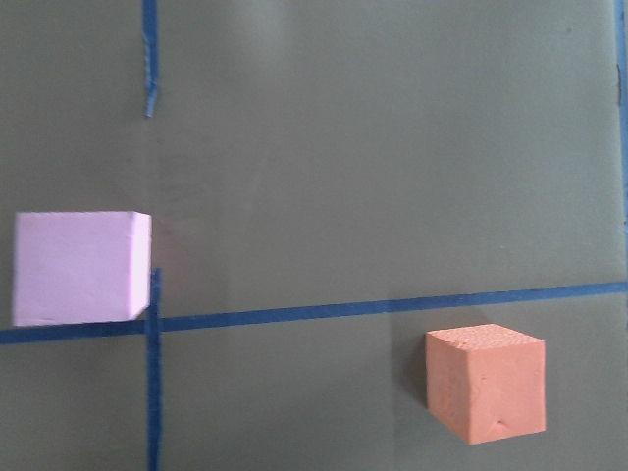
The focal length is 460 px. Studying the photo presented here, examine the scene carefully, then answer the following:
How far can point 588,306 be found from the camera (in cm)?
38.9

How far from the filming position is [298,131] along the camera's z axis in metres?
0.34

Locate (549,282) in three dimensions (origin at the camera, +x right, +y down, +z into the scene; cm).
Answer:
(19.7, 3.7, 38.1)

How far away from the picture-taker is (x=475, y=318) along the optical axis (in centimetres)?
36.6

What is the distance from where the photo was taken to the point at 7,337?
29.3cm

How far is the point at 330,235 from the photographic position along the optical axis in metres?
0.34

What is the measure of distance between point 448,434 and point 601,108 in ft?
1.00

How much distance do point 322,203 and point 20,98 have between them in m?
0.21

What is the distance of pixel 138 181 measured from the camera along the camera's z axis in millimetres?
311

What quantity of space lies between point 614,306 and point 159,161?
0.39 metres

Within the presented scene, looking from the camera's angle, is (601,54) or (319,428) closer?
(319,428)

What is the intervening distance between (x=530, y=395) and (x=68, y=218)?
0.31m

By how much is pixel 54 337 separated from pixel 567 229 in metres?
0.40

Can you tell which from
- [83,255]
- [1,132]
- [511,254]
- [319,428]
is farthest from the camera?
[511,254]

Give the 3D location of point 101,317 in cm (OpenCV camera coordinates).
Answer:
(-11.7, 4.4, 25.1)

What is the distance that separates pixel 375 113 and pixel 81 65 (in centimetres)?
20.8

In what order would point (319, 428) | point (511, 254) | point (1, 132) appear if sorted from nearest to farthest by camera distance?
point (1, 132) → point (319, 428) → point (511, 254)

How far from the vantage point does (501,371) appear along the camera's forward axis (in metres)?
0.30

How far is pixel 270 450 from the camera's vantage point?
329 millimetres

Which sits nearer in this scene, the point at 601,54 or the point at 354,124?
the point at 354,124

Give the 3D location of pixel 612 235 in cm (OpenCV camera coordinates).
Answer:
(26.0, -0.2, 39.5)

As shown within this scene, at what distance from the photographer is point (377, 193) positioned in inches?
13.71

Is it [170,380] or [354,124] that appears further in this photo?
[354,124]
